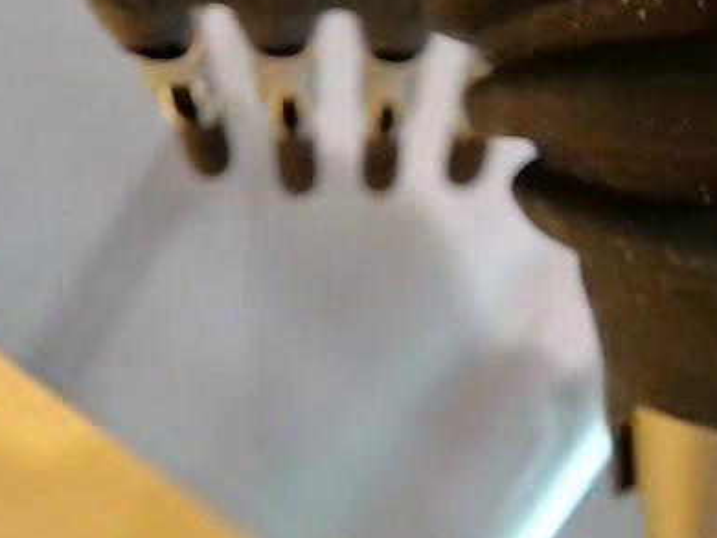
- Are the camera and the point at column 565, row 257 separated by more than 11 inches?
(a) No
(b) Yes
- b
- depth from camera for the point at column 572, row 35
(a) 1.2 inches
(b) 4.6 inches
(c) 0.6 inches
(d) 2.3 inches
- d
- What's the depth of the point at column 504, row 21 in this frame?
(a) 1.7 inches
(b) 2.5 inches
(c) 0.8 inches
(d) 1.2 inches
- b
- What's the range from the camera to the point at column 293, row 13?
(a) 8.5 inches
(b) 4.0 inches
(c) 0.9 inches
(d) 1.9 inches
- b
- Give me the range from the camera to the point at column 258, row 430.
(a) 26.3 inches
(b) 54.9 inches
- a
